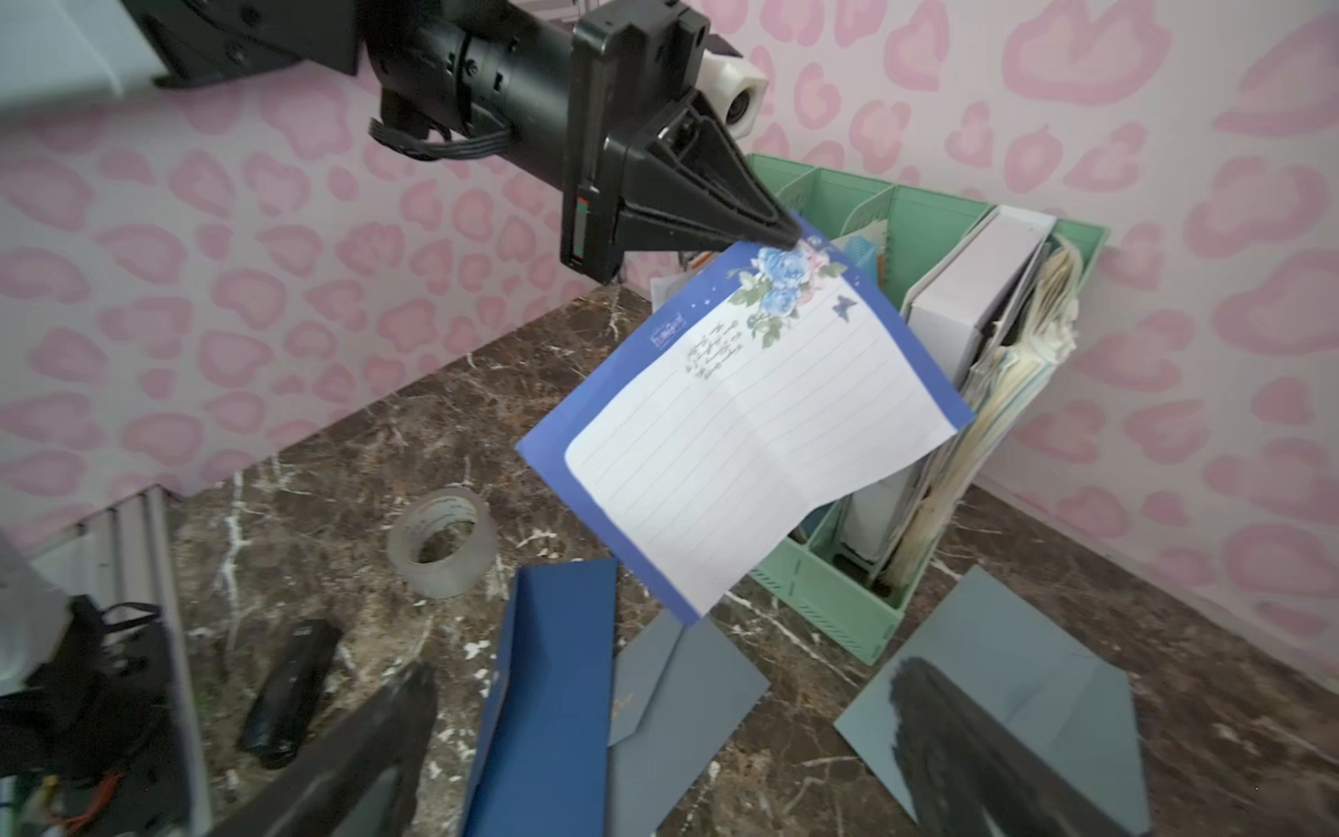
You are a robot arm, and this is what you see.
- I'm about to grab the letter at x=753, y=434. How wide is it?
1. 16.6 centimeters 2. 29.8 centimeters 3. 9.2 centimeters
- 1. 16.6 centimeters
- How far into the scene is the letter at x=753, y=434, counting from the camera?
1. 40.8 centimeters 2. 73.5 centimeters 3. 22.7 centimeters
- 3. 22.7 centimeters
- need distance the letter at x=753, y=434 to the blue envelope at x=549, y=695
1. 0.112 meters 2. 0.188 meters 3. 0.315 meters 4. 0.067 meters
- 3. 0.315 meters
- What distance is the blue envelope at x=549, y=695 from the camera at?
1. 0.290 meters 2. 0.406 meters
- 2. 0.406 meters
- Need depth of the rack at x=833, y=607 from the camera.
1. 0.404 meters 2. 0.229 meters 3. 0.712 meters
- 1. 0.404 meters
